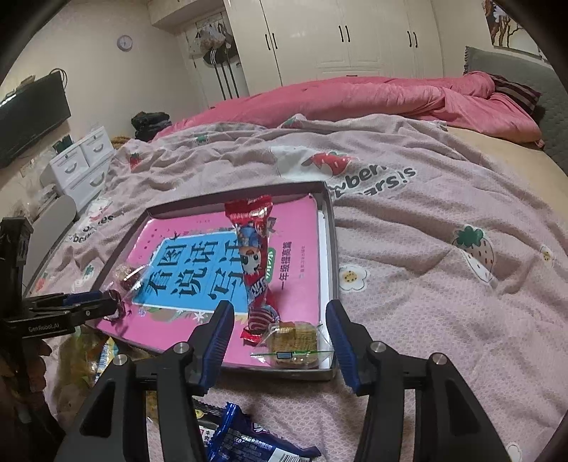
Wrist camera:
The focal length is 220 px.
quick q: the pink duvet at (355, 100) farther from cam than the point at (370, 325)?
Yes.
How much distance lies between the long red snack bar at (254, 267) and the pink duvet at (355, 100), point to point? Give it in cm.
65.4cm.
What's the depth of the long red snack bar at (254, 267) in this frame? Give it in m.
0.157m.
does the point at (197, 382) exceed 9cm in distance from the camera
No.
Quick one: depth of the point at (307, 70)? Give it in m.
1.815m.
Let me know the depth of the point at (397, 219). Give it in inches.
8.6in.
